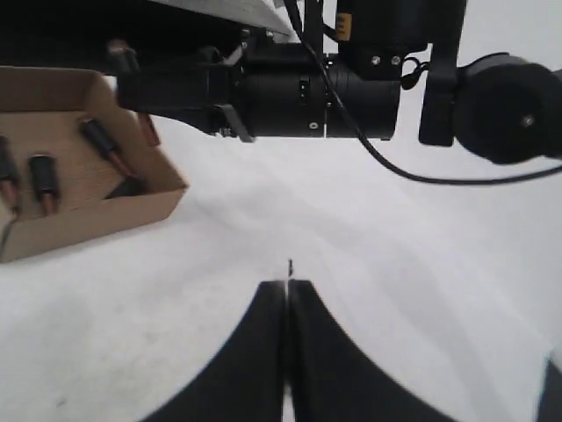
<question>closest to cam between the surface at (374, 66) and the surface at (346, 204)? Format: JSON</question>
<answer>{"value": "surface at (374, 66)"}</answer>
<question>Pick the farther one: the surface at (165, 258) or the box at (106, 207). Format: JSON</question>
<answer>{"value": "surface at (165, 258)"}</answer>
<question>How far into the scene is the surface at (337, 255), counting from the camera? (in cm) Round it. Format: JSON</question>
<answer>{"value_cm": 53}</answer>
